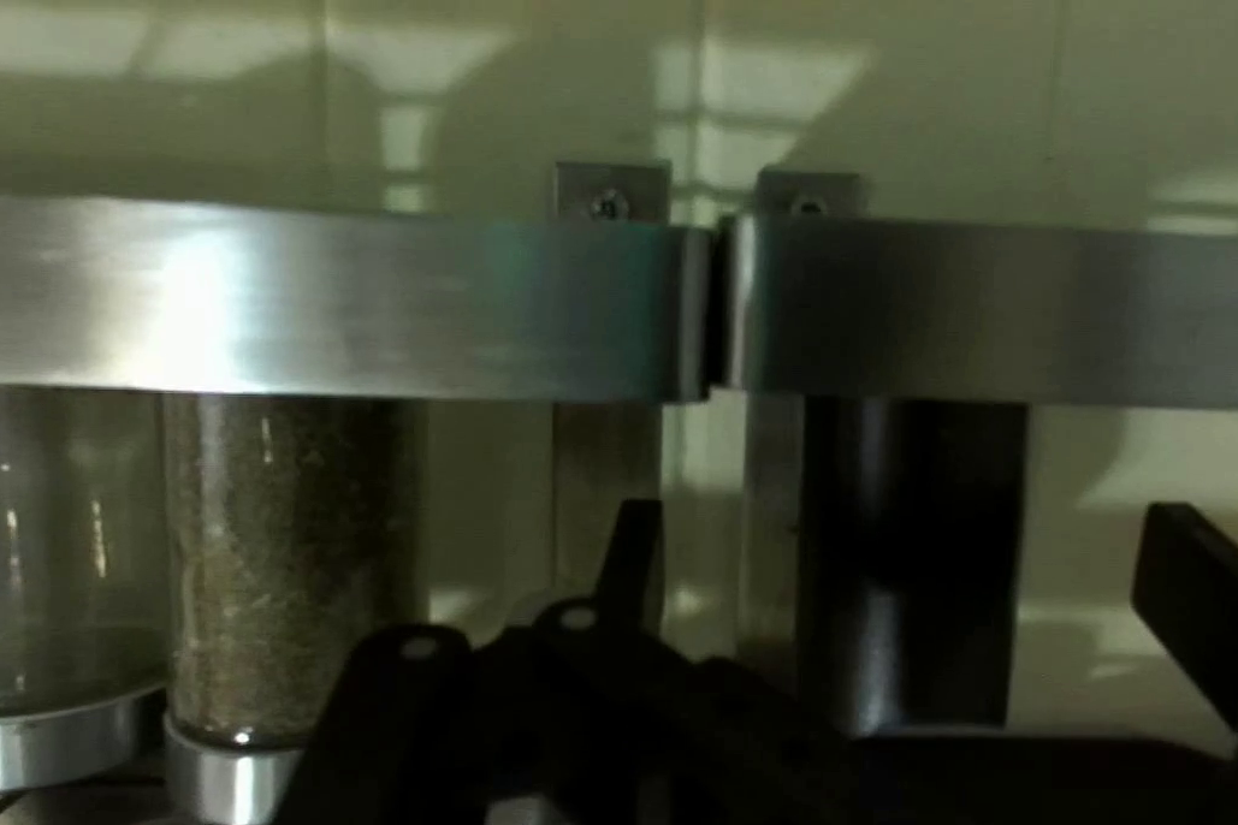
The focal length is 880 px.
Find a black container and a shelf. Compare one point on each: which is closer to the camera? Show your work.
Black container: at (912, 577), depth ≈ 15.1 cm
Shelf: at (1037, 314), depth ≈ 12.7 cm
Comparison: 12.7 < 15.1
Closer: shelf
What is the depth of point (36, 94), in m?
0.192
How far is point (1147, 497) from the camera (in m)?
0.237
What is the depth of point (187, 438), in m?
0.143
